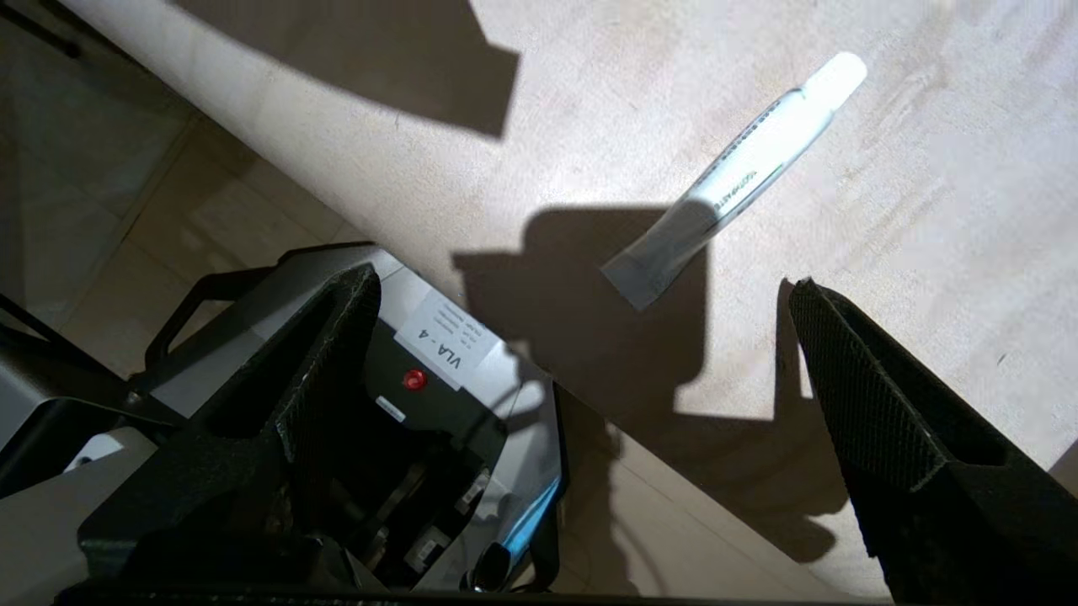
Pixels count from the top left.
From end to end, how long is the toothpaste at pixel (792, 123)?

approx. 8 cm

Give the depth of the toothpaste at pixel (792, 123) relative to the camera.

approx. 12 cm

